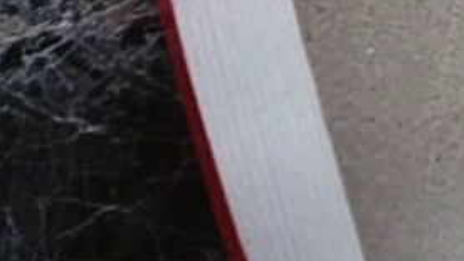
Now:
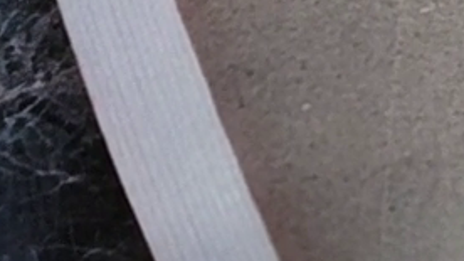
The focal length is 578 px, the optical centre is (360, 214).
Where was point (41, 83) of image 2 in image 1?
[68, 23]
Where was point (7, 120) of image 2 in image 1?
[25, 58]
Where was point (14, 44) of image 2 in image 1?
out of view
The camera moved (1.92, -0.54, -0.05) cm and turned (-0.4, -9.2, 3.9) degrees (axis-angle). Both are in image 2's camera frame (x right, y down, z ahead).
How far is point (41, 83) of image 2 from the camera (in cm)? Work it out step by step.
In image 1: (68, 23)
Lens distortion: too large to triangulate
Estimated depth ≈ 8.4 cm
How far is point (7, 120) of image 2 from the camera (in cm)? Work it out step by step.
In image 1: (25, 58)
Lens distortion: too large to triangulate
Estimated depth ≈ 8.3 cm
